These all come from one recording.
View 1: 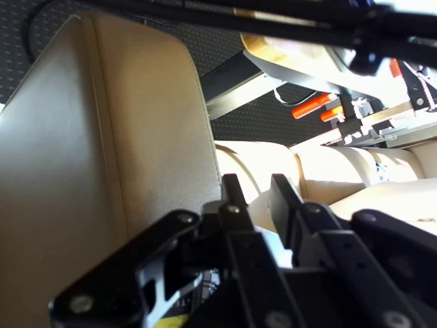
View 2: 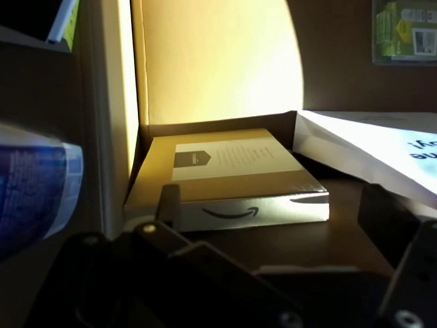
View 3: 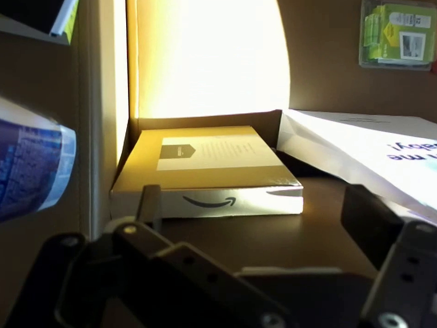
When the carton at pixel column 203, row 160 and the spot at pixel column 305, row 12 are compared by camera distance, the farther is the spot at pixel column 305, row 12.
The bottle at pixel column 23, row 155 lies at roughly 130 millimeters from the camera.
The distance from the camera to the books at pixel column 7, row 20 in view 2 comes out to 169 millimeters.
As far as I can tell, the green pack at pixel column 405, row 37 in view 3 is 503 millimeters from the camera.
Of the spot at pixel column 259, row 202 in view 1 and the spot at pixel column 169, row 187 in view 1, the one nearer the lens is the spot at pixel column 169, row 187 in view 1.
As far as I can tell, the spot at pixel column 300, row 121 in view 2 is 471 millimeters from the camera.
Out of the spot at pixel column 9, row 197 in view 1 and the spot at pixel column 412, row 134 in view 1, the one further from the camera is the spot at pixel column 412, row 134 in view 1.
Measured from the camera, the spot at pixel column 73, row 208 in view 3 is 228 millimeters away.
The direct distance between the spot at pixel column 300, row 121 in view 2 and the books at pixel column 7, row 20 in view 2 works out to 375 millimeters.
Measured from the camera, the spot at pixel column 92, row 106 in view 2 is 214 millimeters away.
